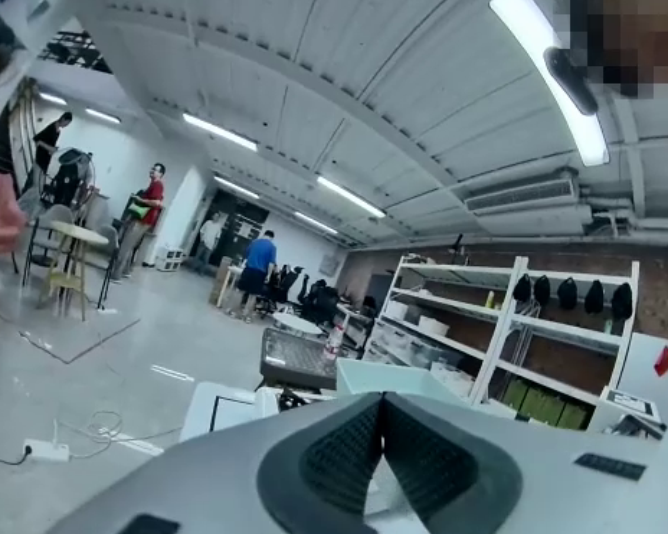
Work out whether pixel <520, 192> or pixel <454, 290> is the more distant one.
pixel <454, 290>
What is the depth value of pixel <501, 317>?
1.57 m
closest to cam between pixel <470, 317> and pixel <241, 136>?
pixel <470, 317>
Estimate the camera's range to pixel <364, 269>.
5.35 m
